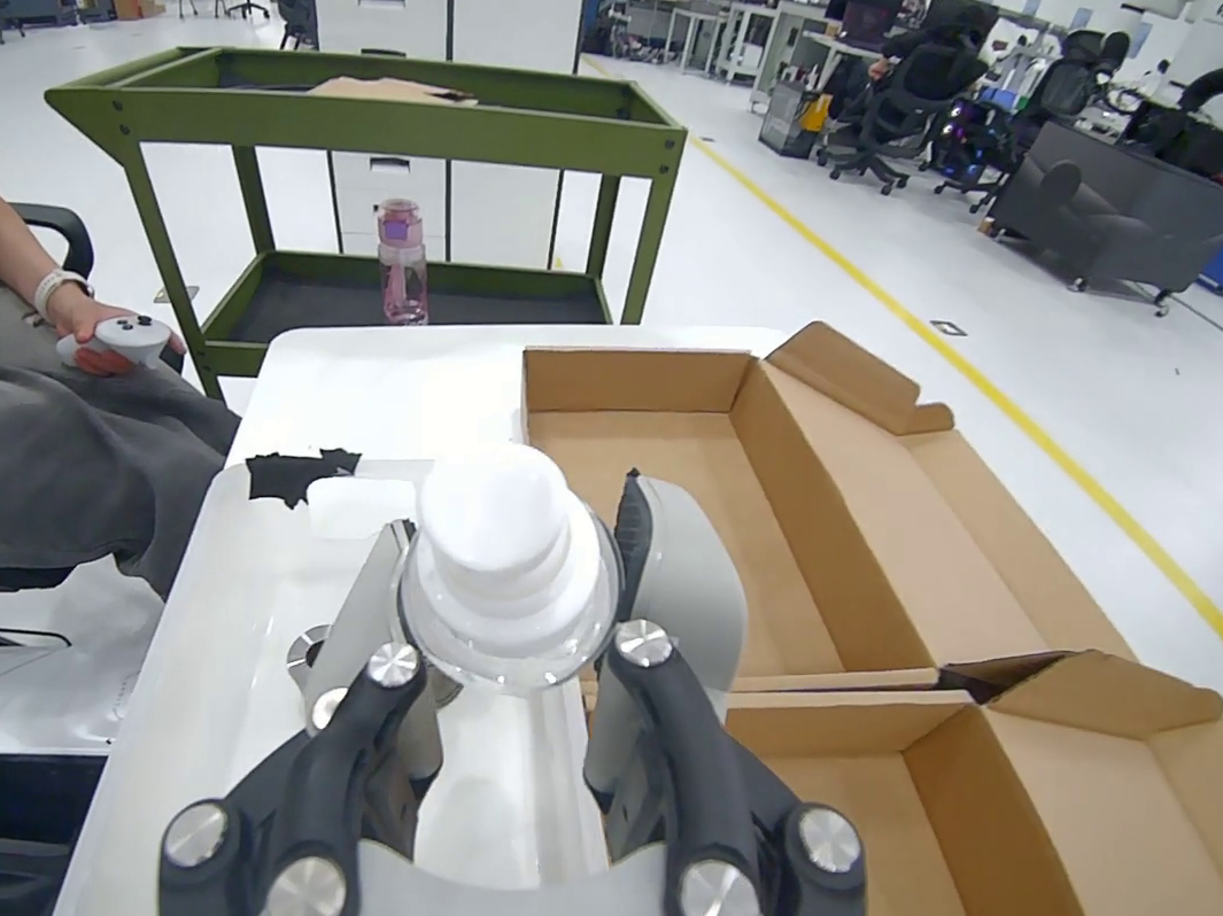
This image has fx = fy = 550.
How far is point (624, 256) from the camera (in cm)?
232.6
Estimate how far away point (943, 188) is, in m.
3.546
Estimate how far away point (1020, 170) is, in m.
2.758
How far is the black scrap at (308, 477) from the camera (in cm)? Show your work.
True span ≈ 6.0 cm
Edge pixels: (249, 482), (351, 475)
Apparent span = √((351 − 249)² + (482 − 475)²) = 102 px
Depth = focal length × true span ÷ apparent span = 550 × 6.0 ÷ 102 = 32.4 cm
